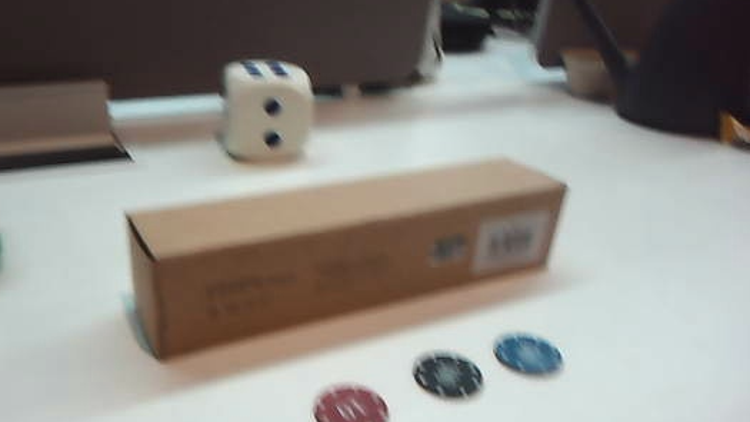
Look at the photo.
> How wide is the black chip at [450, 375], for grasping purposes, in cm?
3.9 cm.
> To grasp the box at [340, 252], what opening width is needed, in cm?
8.5 cm.
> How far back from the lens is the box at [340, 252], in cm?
38.6 cm.
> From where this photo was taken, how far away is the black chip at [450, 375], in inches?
14.4 in.
